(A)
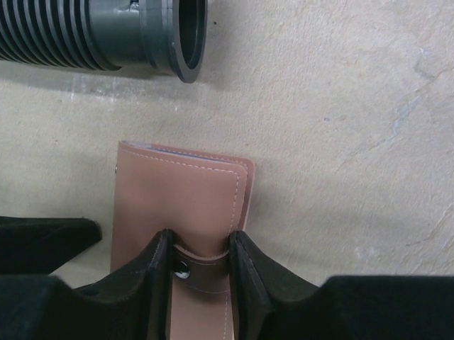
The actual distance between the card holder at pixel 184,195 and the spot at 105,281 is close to seven centimetres.
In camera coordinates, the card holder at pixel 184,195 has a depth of fifteen centimetres.
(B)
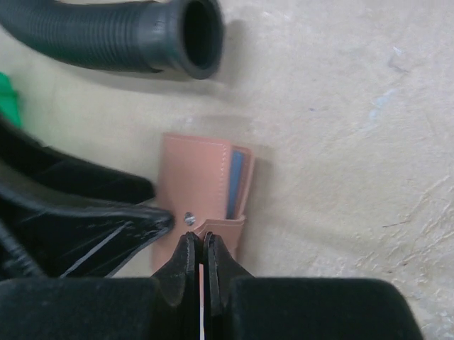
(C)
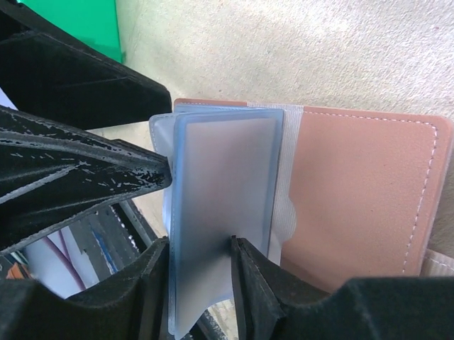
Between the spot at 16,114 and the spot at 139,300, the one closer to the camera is the spot at 139,300.
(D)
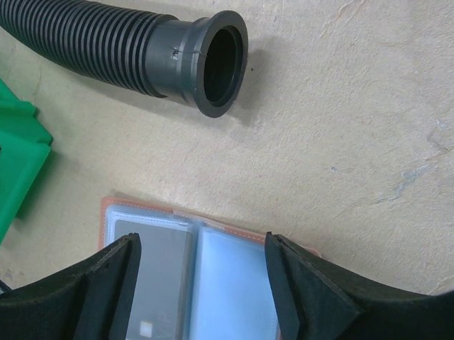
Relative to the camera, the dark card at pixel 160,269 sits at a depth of twenty centimetres.
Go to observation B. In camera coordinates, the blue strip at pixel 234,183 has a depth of nineteen centimetres.
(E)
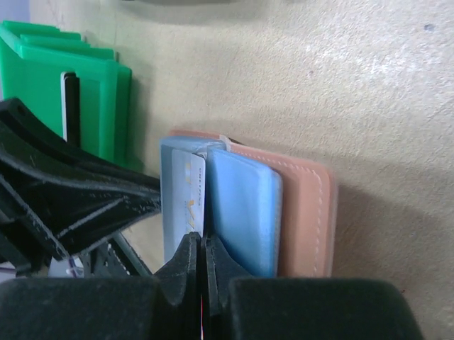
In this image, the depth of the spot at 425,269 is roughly eleven centimetres.
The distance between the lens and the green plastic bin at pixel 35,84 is thirty-three centimetres.
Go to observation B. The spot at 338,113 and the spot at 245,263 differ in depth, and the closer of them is the spot at 338,113.
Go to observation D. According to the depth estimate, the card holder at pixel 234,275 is eighteen centimetres from the camera.
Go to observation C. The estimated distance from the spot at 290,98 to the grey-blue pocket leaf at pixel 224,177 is six centimetres.
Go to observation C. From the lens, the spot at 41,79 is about fourteen centimetres away.
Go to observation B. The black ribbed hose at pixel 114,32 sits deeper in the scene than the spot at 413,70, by three centimetres.
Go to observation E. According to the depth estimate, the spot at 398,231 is eleven centimetres from the camera.
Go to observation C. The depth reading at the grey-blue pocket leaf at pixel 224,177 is thirteen centimetres.
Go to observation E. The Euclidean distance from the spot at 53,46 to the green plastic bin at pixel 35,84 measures fourteen centimetres.
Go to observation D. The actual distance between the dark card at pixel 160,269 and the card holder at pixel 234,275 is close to five centimetres.
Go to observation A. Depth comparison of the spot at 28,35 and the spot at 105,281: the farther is the spot at 28,35.
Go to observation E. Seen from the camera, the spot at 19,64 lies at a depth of thirty-two centimetres.
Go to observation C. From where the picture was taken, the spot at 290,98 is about fifteen centimetres away.
